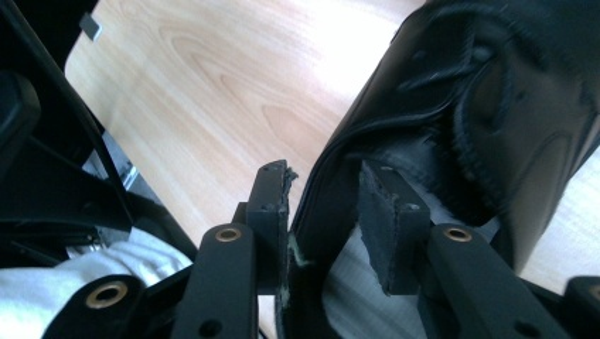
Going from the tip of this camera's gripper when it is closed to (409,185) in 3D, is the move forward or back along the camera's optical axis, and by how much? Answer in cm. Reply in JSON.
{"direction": "back", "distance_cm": 3.0}

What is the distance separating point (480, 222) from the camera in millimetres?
85

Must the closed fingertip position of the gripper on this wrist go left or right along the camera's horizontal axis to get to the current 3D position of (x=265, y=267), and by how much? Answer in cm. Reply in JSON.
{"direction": "left", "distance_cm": 1.7}

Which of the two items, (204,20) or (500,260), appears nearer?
(500,260)

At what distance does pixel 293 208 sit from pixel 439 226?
157 mm

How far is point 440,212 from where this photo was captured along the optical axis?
8.6 centimetres

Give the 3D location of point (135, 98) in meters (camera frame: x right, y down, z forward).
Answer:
(-0.177, -0.077, 0.331)

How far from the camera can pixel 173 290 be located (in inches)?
2.54

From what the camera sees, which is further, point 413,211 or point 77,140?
point 77,140

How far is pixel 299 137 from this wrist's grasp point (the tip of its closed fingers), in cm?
12.4

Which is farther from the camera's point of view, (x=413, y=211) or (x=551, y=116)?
(x=551, y=116)

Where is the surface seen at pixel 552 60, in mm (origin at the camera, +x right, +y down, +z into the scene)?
(87, -38, 105)

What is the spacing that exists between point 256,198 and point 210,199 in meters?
0.19

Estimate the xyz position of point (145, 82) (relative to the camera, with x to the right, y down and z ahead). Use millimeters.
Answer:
(-165, -93, 327)

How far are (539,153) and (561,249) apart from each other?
81 millimetres

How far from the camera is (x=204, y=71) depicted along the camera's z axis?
0.29 meters

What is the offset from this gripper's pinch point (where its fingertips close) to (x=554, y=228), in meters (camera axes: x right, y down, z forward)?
(0.122, 0.024, 0.044)

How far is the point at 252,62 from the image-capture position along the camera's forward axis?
0.27 meters

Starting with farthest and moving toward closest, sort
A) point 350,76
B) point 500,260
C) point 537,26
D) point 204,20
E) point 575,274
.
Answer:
point 204,20, point 350,76, point 575,274, point 537,26, point 500,260

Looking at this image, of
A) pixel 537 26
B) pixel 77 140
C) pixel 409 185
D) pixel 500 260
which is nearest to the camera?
pixel 500 260

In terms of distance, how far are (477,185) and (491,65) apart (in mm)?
45

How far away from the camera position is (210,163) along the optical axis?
26.7 cm

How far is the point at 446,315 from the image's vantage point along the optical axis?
64 mm

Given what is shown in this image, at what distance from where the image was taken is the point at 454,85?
0.08m

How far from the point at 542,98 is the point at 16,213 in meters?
0.45

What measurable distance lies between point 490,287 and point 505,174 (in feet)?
0.17

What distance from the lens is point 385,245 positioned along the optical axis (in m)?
0.08
